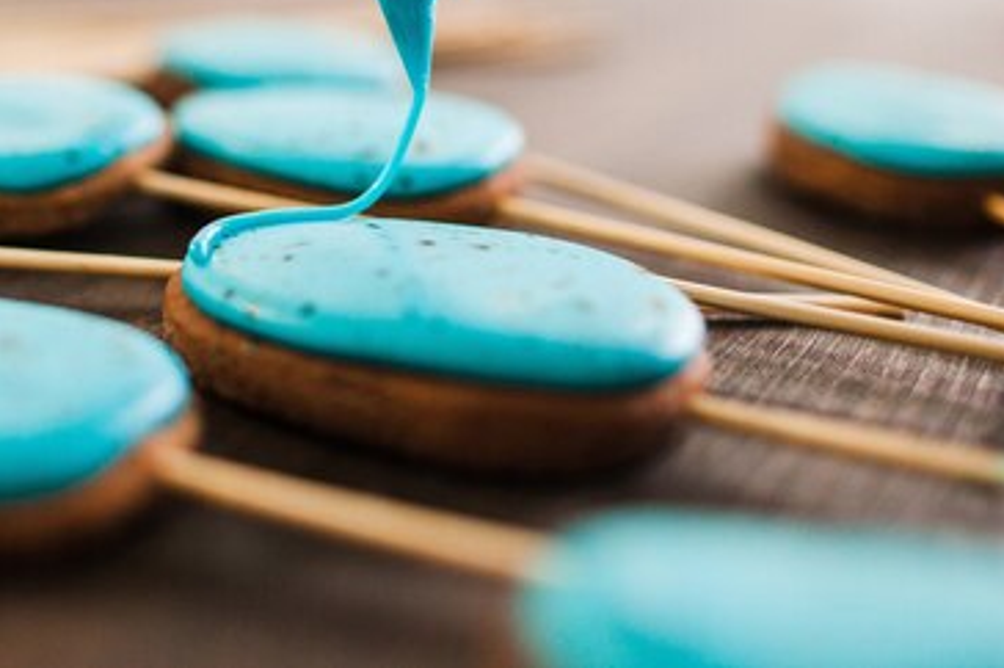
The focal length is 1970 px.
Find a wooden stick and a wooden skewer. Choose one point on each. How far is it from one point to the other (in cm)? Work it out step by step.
Wooden stick: at (263, 202), depth ≈ 29.7 cm
Wooden skewer: at (53, 263), depth ≈ 27.7 cm
Difference in the image plane ≈ 3.0 cm
Depth difference = 29.7 - 27.7 = 2.0 cm
Straight-line distance = √(difference in the image plane² + depth difference²) = √(3.0² + 2.0²) = 3.6 cm
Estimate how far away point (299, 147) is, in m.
0.30
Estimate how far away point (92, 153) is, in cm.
30.3
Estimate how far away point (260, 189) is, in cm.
30.7
